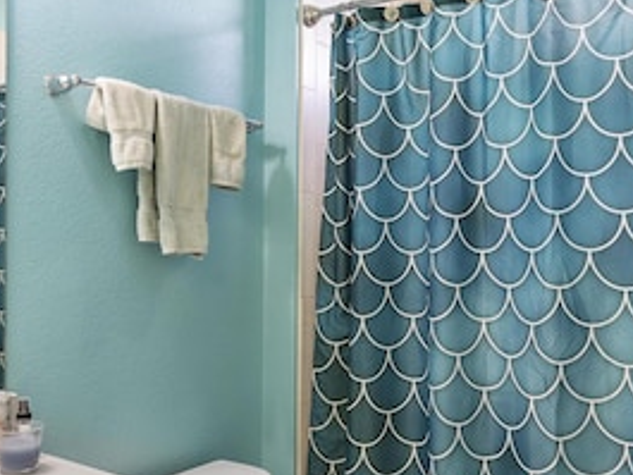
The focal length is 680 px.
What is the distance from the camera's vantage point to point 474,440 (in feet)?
5.30

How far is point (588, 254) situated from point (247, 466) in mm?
941

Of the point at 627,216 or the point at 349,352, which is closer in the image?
the point at 627,216

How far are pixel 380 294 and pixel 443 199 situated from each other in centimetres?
28

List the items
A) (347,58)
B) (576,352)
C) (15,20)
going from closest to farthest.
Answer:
(15,20)
(576,352)
(347,58)

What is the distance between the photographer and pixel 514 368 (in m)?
1.57

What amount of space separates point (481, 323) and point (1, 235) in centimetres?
106

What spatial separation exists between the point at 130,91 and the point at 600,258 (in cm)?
105

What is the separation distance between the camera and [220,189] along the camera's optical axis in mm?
1745

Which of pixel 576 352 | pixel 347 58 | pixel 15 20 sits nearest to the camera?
pixel 15 20

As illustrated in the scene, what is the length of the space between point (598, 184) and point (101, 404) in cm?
116

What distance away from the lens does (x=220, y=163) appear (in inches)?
63.5

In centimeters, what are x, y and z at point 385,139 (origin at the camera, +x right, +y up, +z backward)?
(17, 25, -176)

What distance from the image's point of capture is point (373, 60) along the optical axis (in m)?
1.79

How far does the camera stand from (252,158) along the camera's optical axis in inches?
74.2

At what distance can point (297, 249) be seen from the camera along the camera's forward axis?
1.86 metres

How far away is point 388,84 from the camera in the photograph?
1766mm

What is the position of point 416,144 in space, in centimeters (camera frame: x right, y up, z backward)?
(24, 23, -172)

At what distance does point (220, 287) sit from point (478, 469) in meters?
0.76

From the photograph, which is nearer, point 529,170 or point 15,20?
point 15,20

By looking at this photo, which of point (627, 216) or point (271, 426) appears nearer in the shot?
point (627, 216)

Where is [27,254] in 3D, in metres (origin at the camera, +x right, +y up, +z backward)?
(-0.56, -0.03, -1.28)

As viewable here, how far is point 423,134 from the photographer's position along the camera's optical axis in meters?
1.71
